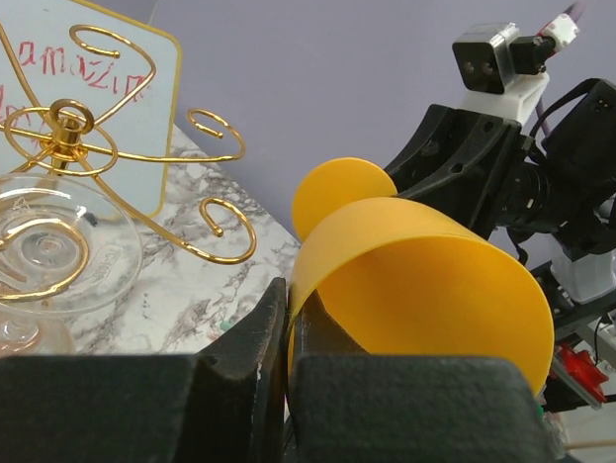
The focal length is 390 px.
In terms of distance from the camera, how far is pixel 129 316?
1.715 ft

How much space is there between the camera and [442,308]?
164mm

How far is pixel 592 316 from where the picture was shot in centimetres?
50.7

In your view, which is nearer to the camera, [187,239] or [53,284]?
[53,284]

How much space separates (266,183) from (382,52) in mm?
367

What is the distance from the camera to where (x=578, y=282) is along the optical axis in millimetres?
460

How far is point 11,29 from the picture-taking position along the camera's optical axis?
457 millimetres

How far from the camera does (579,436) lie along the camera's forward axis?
2447mm

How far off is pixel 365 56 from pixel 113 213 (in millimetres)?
644

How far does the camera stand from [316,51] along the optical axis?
0.74 meters

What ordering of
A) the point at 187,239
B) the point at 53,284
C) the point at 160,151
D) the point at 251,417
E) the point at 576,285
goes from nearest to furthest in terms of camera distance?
the point at 251,417 → the point at 53,284 → the point at 576,285 → the point at 160,151 → the point at 187,239

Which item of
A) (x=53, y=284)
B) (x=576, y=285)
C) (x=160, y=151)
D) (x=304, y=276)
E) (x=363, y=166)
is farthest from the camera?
(x=160, y=151)

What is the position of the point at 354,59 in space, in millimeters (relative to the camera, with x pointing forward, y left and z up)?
(717, -86, 317)

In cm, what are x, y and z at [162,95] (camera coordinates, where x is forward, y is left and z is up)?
(59.3, 22.1, 20.7)

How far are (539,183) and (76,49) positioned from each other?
1.829ft

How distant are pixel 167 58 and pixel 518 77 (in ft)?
1.65

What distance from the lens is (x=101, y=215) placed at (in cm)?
17.6

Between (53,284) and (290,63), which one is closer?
(53,284)

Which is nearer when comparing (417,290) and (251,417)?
(251,417)

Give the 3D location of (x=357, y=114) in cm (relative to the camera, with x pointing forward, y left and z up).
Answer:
(75.6, -9.6, 22.8)

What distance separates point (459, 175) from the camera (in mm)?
247

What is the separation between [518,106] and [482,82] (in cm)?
3.3

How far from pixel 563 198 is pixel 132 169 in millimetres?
552
